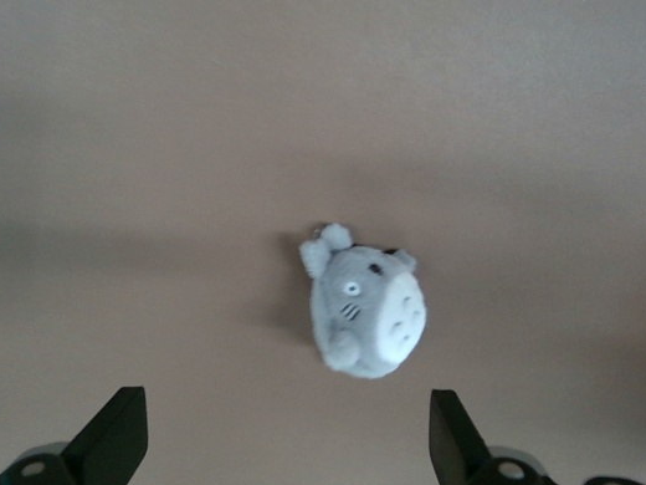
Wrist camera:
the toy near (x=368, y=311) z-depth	32.3 centimeters
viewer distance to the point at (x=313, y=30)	32.2 centimeters
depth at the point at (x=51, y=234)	33.6 centimeters
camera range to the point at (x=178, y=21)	30.7 centimeters
